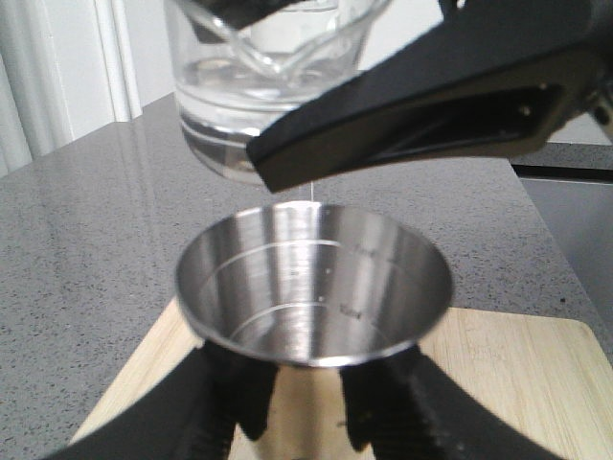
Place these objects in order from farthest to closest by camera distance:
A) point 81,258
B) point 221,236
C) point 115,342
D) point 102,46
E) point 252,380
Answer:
point 102,46, point 81,258, point 115,342, point 221,236, point 252,380

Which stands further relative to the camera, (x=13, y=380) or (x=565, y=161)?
(x=565, y=161)

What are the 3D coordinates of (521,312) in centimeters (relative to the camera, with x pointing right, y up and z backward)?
(15.6, -7.4, -34.6)

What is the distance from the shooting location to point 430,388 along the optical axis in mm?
83

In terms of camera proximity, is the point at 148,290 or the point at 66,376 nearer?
the point at 66,376

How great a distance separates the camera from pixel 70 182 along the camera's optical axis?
0.570 metres

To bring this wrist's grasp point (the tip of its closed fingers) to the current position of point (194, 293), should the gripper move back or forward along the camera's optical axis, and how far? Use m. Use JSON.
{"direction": "back", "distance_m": 0.023}

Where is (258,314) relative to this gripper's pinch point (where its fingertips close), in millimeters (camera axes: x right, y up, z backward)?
(-12, 7, 0)

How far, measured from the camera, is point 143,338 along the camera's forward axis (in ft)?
1.053

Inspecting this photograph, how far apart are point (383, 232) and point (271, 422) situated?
0.048m

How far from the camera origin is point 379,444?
90 mm

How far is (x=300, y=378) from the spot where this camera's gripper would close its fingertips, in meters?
0.048

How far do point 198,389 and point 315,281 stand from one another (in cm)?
4.5

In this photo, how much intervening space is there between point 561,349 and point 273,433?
0.261 m

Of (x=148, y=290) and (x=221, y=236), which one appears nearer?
(x=221, y=236)

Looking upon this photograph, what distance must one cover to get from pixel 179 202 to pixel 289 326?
42.2cm

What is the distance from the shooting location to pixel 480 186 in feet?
1.832

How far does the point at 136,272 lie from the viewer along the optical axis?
39.6 centimetres

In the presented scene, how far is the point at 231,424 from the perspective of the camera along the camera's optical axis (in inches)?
4.23

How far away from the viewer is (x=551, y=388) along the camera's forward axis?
0.851 feet

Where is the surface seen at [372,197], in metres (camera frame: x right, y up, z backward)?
(0.073, 0.015, -0.531)

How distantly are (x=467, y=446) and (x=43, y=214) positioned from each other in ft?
1.719

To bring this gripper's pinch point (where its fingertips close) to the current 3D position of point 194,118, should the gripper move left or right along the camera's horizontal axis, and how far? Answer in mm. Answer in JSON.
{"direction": "left", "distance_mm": 31}

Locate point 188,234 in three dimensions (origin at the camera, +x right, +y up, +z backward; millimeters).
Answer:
(-115, -22, -456)

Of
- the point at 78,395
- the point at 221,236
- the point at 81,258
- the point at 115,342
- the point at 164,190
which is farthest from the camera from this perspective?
the point at 164,190

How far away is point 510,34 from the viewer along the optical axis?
8.7 cm

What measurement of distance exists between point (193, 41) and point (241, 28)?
0.016 metres
